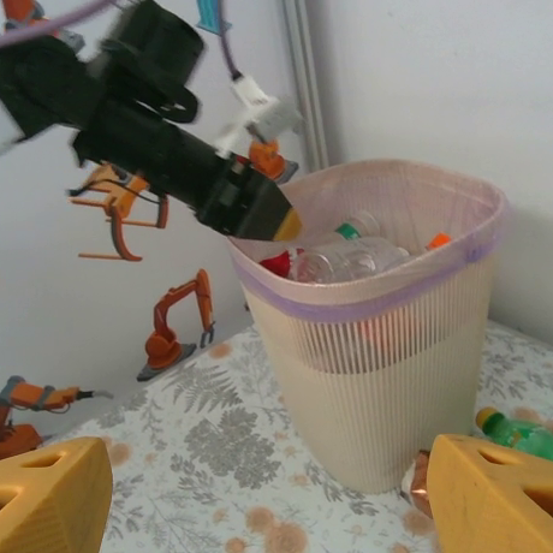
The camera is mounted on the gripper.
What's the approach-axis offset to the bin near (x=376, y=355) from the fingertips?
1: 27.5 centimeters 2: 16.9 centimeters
1
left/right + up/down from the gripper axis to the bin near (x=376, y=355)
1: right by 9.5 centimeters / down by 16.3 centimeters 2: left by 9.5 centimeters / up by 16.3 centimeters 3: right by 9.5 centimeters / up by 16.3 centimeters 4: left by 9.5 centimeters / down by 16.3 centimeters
1
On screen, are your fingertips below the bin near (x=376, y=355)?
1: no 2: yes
2
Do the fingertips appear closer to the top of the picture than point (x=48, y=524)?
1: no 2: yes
2
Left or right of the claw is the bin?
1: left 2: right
2
